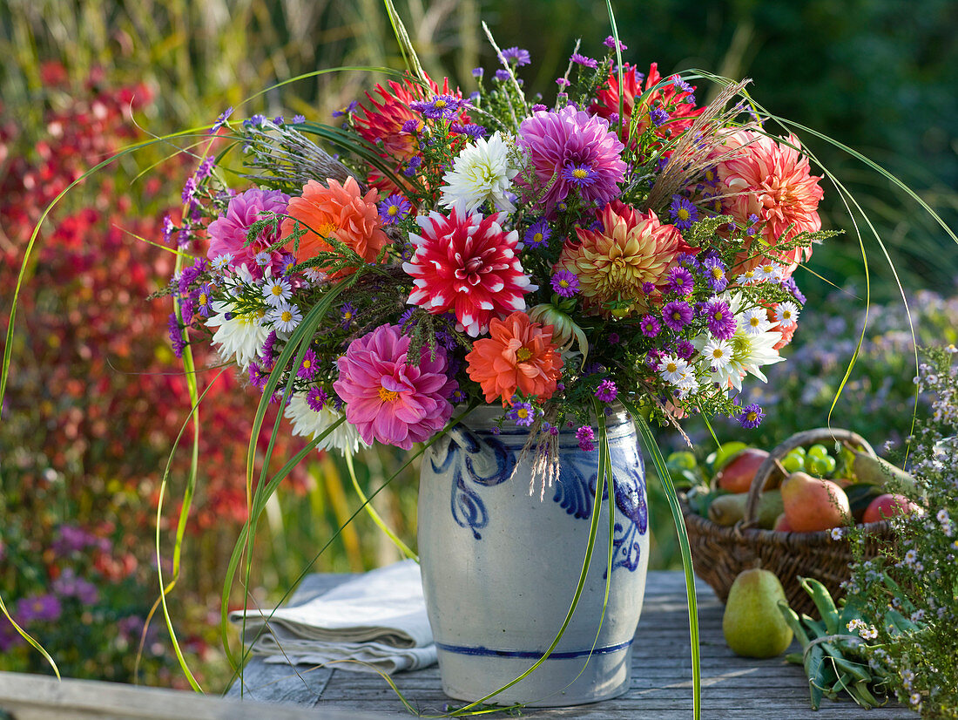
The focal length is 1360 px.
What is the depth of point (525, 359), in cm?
115.6
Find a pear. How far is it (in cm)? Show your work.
Location: (756, 615)
Opposite edges: (752, 569), (758, 656)
Size in the image = sqrt((758 - 752)^2 + (656 - 569)^2) = 87 px
True size ≈ 9.1 cm
Depth = focal length * true size / size in the image = 1360 * 9.1 / 87 = 142.3 cm
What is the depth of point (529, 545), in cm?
126.2
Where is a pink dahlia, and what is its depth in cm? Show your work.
Location: (770, 194)
Opposite edges: (753, 132), (792, 268)
Size in the image = sqrt((792 - 753)^2 + (268 - 132)^2) = 141 px
True size ≈ 12.9 cm
Depth = focal length * true size / size in the image = 1360 * 12.9 / 141 = 124.4 cm
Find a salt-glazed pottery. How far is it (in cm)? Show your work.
Location: (530, 566)
Opposite edges: (499, 410), (548, 703)
Size in the image = sqrt((548 - 499)^2 + (703 - 410)^2) = 297 px
True size ≈ 27.9 cm
Depth = focal length * true size / size in the image = 1360 * 27.9 / 297 = 127.8 cm
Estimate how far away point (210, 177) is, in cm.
138.1
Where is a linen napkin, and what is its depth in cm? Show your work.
Location: (351, 625)
Opposite edges: (243, 639), (425, 615)
Size in the image = sqrt((425 - 243)^2 + (639 - 615)^2) = 184 px
True size ≈ 20.5 cm
Depth = focal length * true size / size in the image = 1360 * 20.5 / 184 = 151.5 cm
